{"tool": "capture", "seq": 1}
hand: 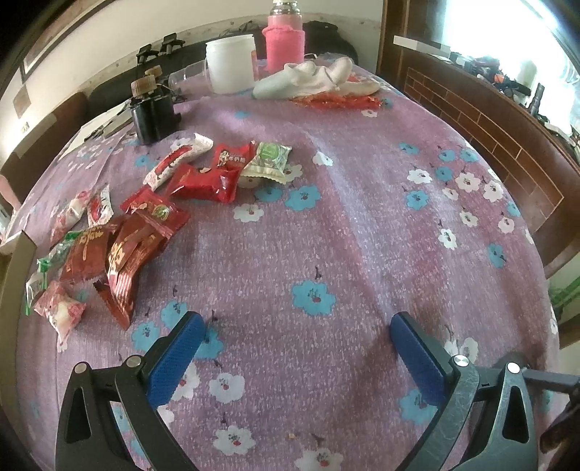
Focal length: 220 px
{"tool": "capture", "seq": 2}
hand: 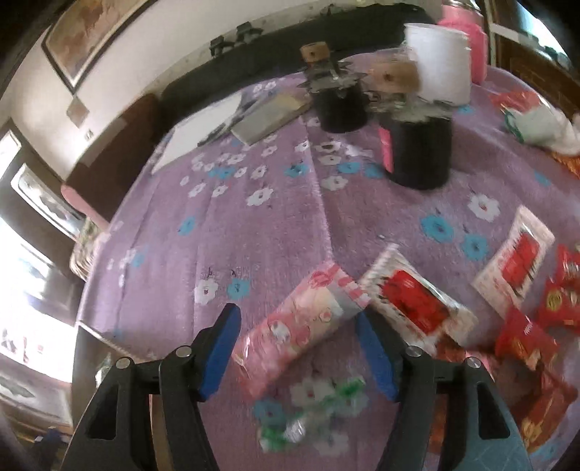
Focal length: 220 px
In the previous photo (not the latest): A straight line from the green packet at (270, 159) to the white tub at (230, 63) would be 25.5 cm long.
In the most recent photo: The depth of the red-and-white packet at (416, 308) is 10.2 cm.
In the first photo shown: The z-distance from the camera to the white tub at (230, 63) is 24.8 cm.
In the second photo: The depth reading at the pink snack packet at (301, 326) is 11.0 cm.
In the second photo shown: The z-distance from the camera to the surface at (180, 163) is 31.5 cm.
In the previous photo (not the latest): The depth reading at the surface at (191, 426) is 7.7 cm.
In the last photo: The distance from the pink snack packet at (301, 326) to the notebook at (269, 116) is 28.0 cm.
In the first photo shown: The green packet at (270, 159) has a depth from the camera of 15.6 cm.
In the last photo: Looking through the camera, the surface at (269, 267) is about 15.6 cm away.
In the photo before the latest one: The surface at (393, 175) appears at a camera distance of 17.1 cm.
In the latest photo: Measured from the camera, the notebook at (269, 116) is 27.2 cm away.
